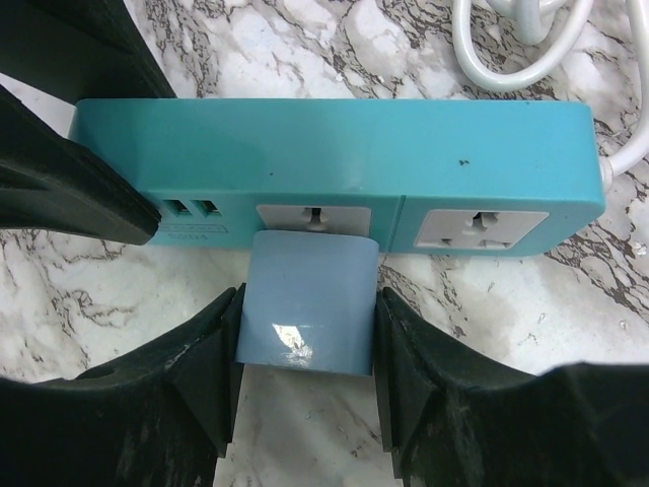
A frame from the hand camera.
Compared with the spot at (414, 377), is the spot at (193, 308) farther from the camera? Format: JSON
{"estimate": true}
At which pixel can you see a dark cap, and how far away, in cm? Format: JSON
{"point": null, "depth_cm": null}
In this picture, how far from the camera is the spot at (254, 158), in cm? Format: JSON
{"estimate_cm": 10.9}
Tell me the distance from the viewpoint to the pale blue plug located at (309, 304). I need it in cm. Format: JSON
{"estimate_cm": 11.7}
